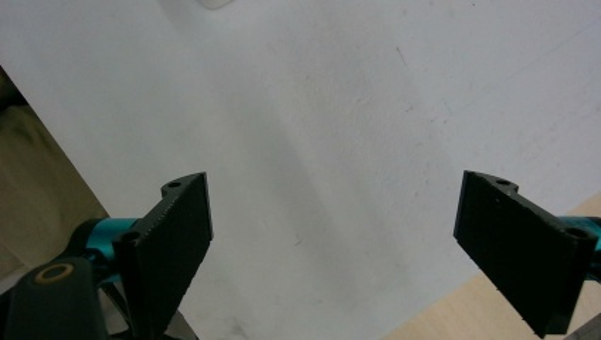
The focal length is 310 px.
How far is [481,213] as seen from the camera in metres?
0.090

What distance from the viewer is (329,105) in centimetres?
22.4

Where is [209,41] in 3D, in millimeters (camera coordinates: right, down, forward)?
(-63, -88, 212)

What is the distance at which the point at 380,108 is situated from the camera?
0.748 ft

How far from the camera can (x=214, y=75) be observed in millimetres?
214

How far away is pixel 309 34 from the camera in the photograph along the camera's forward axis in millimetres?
219

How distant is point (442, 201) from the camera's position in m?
0.238

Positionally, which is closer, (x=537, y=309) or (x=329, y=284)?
(x=537, y=309)

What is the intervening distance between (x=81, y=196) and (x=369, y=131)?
0.299m

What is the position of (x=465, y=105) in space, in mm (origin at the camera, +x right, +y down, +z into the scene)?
(127, -49, 235)

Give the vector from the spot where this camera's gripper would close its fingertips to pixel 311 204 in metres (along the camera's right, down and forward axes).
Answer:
(-0.001, 0.019, 0.115)

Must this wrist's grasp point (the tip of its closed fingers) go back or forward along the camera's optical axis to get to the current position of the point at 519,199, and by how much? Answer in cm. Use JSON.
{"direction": "back", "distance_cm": 3.5}

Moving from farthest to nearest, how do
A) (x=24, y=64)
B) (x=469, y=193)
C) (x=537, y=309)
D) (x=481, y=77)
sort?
(x=481, y=77) > (x=24, y=64) > (x=469, y=193) > (x=537, y=309)

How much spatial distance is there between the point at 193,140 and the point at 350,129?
0.113 metres

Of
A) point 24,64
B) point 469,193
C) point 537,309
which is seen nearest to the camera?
point 537,309

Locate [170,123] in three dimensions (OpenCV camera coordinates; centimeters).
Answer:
(-8.9, -3.2, 21.3)

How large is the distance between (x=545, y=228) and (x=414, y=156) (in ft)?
0.560

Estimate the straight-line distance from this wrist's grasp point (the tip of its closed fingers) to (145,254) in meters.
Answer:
0.065

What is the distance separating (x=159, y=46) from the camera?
20.9 cm

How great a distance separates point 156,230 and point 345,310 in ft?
0.668

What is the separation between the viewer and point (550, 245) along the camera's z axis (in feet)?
0.216

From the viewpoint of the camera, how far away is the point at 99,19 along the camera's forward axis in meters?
0.203

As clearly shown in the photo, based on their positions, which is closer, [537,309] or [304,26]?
[537,309]

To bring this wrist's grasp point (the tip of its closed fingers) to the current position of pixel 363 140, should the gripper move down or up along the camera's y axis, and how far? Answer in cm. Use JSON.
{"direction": "up", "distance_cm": 2.8}

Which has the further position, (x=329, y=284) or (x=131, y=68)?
(x=329, y=284)

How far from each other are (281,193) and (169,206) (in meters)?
0.150
